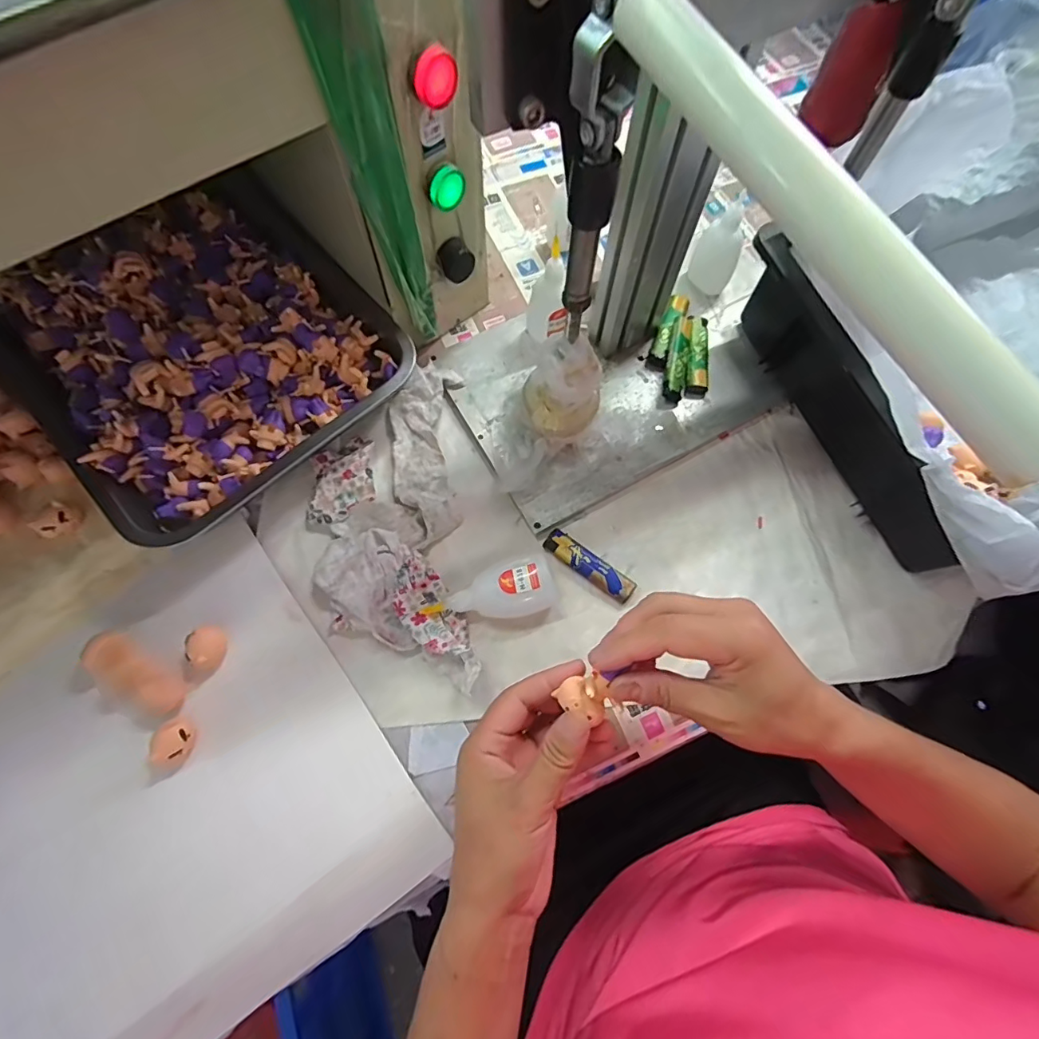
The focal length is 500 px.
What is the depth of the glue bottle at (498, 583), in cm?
38.6
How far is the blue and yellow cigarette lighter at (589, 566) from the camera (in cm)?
40.6
